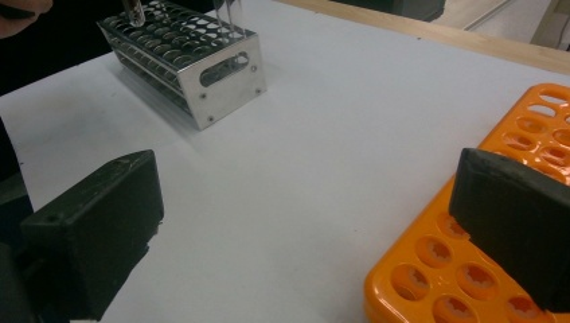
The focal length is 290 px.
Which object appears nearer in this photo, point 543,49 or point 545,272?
point 545,272

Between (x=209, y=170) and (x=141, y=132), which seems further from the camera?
(x=141, y=132)

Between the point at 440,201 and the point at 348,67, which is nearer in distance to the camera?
the point at 440,201

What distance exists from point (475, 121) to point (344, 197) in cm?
16.0

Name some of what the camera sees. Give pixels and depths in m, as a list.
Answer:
- metal tube rack [203, 63]: 0.292 m
- orange tube rack [463, 276]: 0.145 m

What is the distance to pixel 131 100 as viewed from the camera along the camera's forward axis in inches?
15.41

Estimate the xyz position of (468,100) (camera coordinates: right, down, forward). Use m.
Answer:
(0.196, -0.065, 0.310)

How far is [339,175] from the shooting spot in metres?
0.261

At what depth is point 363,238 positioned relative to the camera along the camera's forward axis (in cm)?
21.7

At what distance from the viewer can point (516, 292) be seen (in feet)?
0.447

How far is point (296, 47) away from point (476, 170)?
407mm

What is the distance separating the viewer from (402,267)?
0.152 meters

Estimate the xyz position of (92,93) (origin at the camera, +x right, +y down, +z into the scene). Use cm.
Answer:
(-27.6, -9.7, 41.7)

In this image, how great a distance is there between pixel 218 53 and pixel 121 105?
0.175 meters

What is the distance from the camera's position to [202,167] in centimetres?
28.8

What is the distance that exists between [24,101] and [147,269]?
380 mm

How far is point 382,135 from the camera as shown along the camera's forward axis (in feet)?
0.952

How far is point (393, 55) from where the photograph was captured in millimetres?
392
